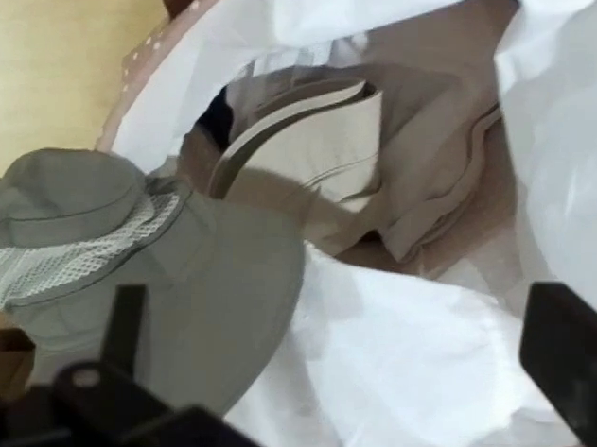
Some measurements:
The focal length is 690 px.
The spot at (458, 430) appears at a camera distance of 0.480 m.
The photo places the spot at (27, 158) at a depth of 0.365 m.
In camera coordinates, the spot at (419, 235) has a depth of 0.742 m.
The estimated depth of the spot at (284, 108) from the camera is 0.654 m.
